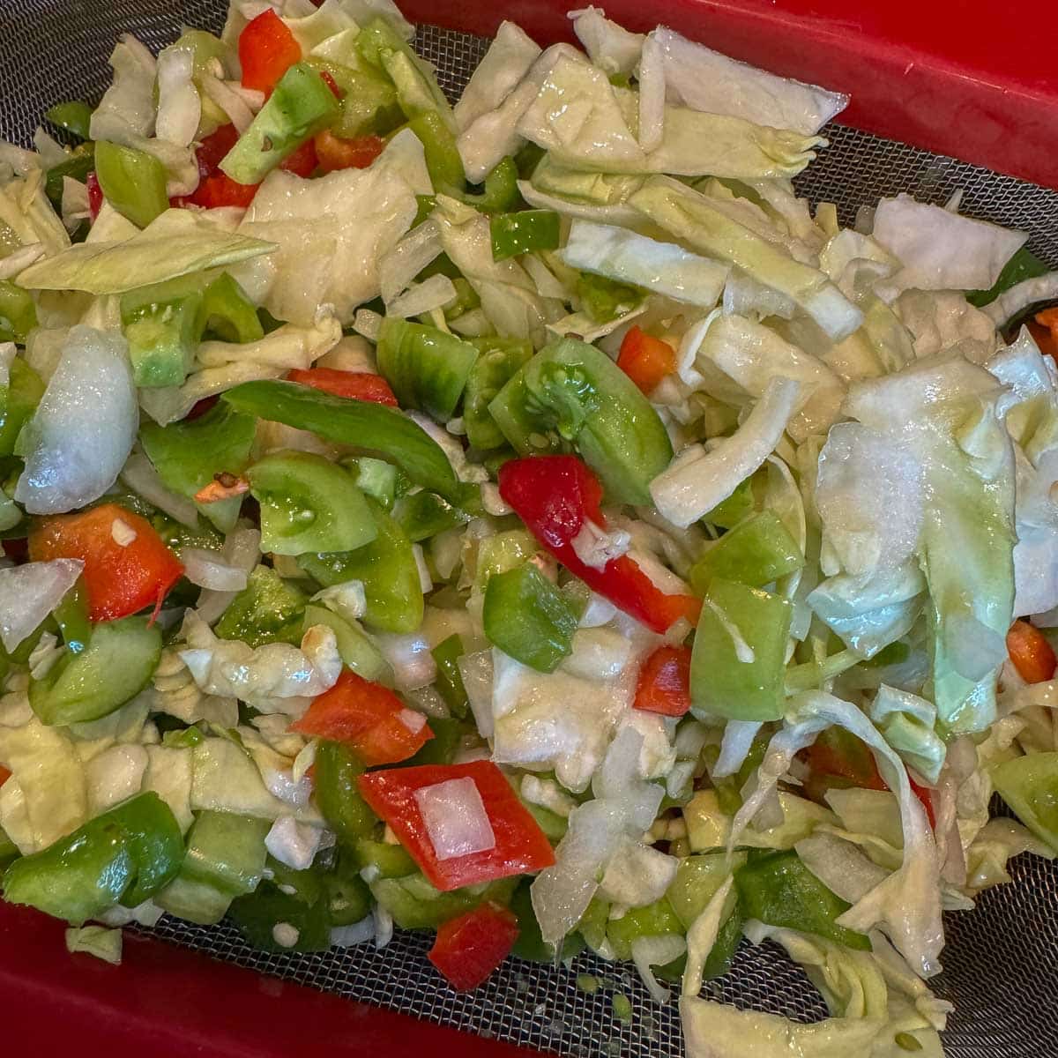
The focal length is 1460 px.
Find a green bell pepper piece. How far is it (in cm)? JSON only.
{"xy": [353, 429], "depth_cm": 26.1}
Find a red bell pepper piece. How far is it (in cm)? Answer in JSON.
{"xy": [565, 517], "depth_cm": 26.8}
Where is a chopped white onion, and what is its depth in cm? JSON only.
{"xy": [455, 818], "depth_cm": 27.3}
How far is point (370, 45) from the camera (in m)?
0.292
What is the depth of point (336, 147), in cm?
29.3
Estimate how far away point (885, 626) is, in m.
0.276
